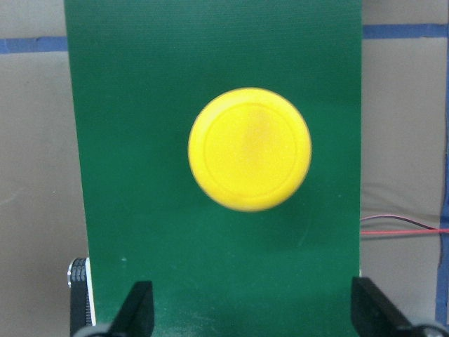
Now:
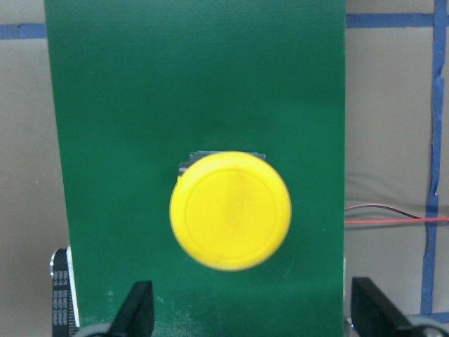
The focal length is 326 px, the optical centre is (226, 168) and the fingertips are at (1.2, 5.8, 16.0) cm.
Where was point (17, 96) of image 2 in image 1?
[35, 108]
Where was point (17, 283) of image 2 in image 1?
[34, 291]
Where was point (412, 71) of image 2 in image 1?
[425, 82]
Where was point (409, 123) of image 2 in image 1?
[423, 133]
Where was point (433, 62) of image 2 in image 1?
[447, 72]
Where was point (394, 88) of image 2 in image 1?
[408, 97]
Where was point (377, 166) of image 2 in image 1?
[391, 177]
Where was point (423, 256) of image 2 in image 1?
[437, 267]
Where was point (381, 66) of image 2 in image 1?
[395, 76]
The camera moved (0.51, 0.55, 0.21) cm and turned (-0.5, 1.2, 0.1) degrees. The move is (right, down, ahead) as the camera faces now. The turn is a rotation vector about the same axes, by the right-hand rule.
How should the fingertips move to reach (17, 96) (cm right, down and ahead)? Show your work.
In image 1: (35, 108)
Lens distortion: small
With the camera's turn undone = (35, 108) rotated by (0.5, -1.2, -0.1) degrees = (25, 105)
Disparity in y = 105 - 96 = 9 px, too small to triangulate
Depth by eye: about 23.0 cm
Right of the camera = (x - centre x) * depth / focal length = (17 - 226) * 23.0 / 326 = -14.7 cm
Down from the camera = (y - centre y) * depth / focal length = (96 - 168) * 23.0 / 326 = -5.1 cm
Offset = (right, down, depth) - fingertips = (-14.7, -5.1, 23.0) - (1.2, 5.8, 16.0) = (-15.9, -10.9, 7.0) cm
Is that point where the fingertips would close? no
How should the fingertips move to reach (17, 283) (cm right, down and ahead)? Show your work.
In image 1: (34, 291)
Lens distortion: small
With the camera's turn undone = (34, 291) rotated by (0.5, -1.2, -0.1) degrees = (26, 290)
Disparity in x = 26 - 17 = 9 px, too small to triangulate
Depth by eye: about 25.0 cm
Right of the camera = (x - centre x) * depth / focal length = (17 - 226) * 25.0 / 326 = -16.0 cm
Down from the camera = (y - centre y) * depth / focal length = (283 - 168) * 25.0 / 326 = 8.8 cm
Offset = (right, down, depth) - fingertips = (-16.0, 8.8, 25.0) - (1.2, 5.8, 16.0) = (-17.2, 3.0, 9.0) cm
Is that point where the fingertips would close? no
